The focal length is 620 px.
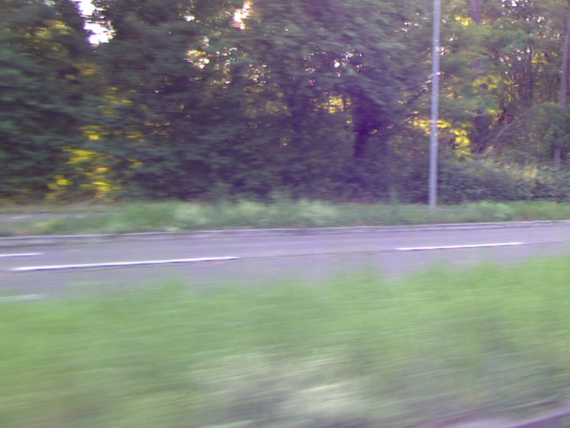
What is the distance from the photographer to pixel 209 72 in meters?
17.8

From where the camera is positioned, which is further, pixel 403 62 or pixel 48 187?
pixel 48 187

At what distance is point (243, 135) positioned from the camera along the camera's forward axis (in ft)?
64.1

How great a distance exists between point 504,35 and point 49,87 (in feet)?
73.8

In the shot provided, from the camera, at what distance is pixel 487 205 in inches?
682

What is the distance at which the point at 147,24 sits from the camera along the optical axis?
18339 mm

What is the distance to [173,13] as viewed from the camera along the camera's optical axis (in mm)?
17945

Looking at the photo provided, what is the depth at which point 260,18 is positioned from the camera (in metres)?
17.4

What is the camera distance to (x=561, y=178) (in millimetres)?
24988

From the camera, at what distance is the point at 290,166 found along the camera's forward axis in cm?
1979

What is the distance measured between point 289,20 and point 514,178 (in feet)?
39.5

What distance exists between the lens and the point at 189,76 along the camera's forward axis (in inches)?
730

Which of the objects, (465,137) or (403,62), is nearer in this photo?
(403,62)

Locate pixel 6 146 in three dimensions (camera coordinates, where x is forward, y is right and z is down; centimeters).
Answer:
(1715, -701, -170)

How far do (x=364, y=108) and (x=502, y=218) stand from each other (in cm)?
556

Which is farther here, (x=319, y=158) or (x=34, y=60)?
(x=319, y=158)

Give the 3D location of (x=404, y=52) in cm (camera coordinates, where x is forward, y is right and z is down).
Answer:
(1842, 365, -473)

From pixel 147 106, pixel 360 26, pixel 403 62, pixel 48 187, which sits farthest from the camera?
pixel 147 106

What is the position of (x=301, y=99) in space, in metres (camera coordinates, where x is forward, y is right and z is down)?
(19.82, 0.54, -3.51)

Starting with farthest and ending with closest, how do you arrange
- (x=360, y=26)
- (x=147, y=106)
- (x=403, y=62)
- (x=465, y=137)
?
(x=465, y=137), (x=147, y=106), (x=403, y=62), (x=360, y=26)

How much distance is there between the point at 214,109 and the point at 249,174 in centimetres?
218

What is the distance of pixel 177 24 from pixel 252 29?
2153mm

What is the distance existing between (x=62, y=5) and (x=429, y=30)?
1096 centimetres
